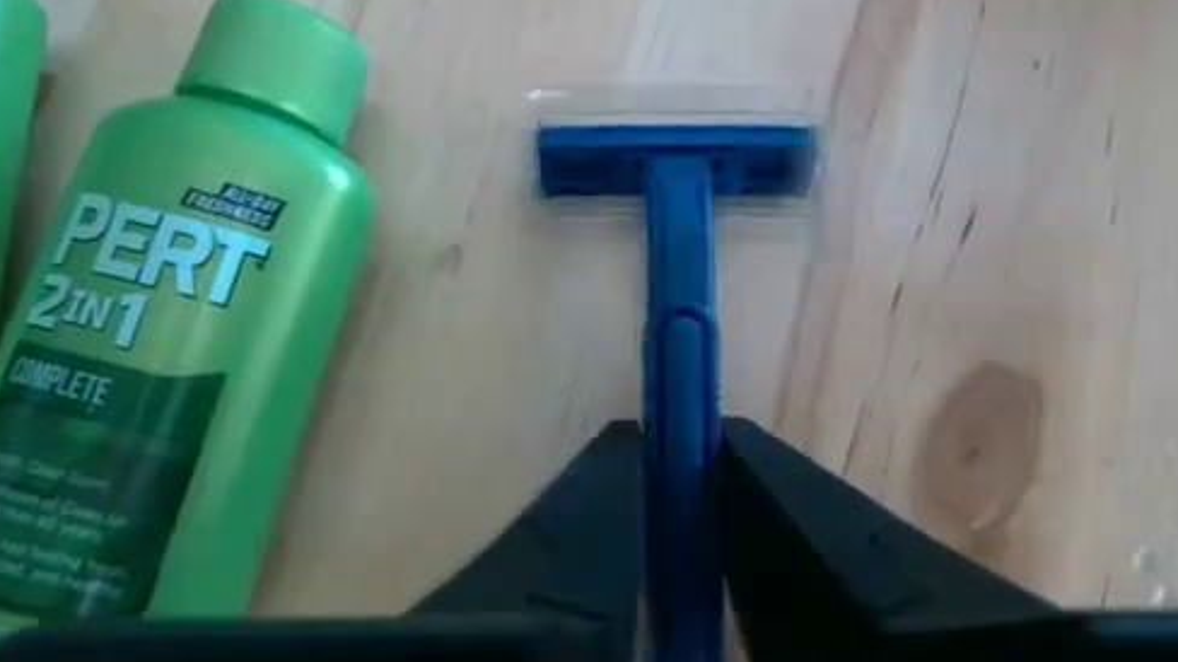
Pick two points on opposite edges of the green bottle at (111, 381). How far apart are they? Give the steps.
Real size ≈ 3.6 cm
Edges: (6, 334), (290, 462)
Size in the image = √((290 - 6)² + (462 - 334)²) = 312 px
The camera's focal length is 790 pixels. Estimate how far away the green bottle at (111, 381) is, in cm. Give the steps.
Depth = focal length · real size / size in the image = 790 · 3.6 / 312 = 9.1 cm
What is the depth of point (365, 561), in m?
0.107
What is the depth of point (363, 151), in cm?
12.0
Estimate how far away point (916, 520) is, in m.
0.108
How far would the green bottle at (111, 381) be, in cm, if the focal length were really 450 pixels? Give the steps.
Depth = focal length · real size / size in the image = 450 · 3.6 / 312 = 5.2 cm
